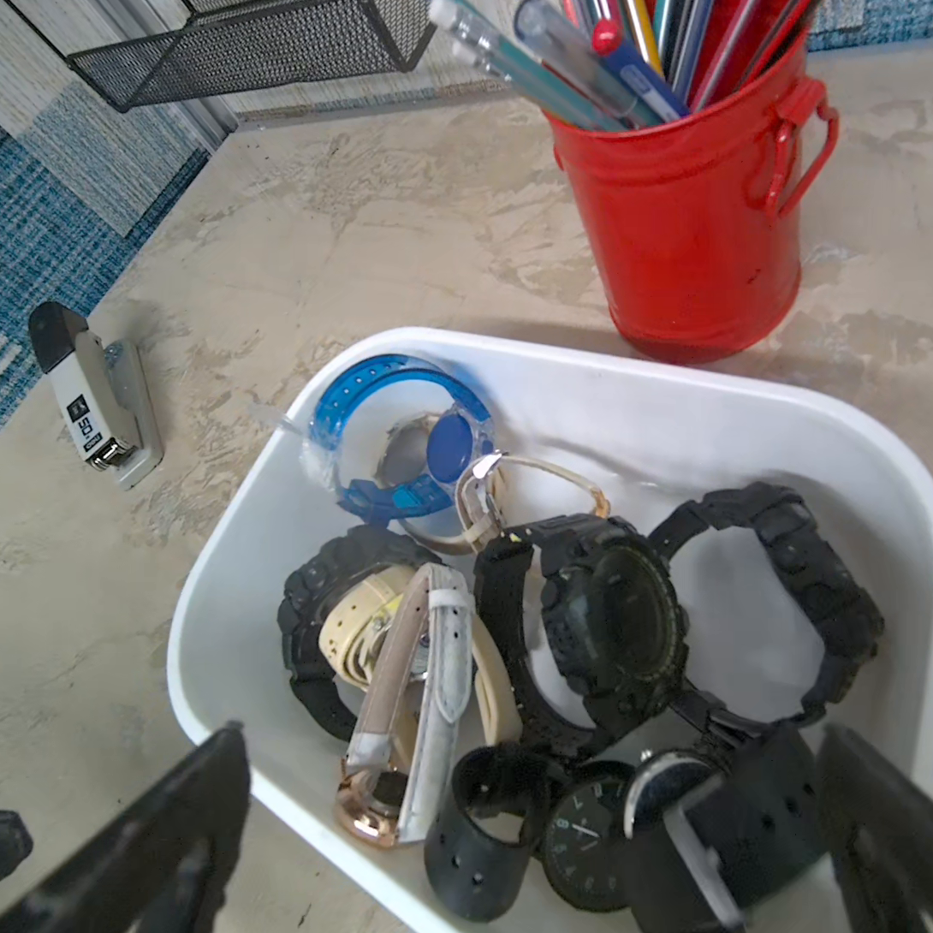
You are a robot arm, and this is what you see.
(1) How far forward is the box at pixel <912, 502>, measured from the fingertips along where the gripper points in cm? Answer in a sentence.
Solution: Looking down the gripper's axis, the fingertips are behind the box at pixel <912, 502> by 7.0 centimeters.
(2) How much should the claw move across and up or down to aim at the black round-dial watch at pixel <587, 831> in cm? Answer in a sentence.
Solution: Lining the jaws up with the black round-dial watch at pixel <587, 831> requires a translation of 1.5 centimeters to the right and 8.4 centimeters down.
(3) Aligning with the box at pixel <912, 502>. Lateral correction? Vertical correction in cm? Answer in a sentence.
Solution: The in-plane displacement between the gripper axis and the box at pixel <912, 502> amounts to 10.0 centimeters to the right and 0.6 centimeters up.
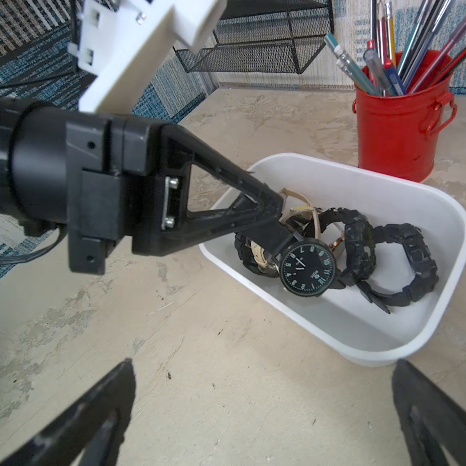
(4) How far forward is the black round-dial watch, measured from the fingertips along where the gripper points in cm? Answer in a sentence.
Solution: Looking down the gripper's axis, the fingertips are behind the black round-dial watch by 10.6 centimeters.
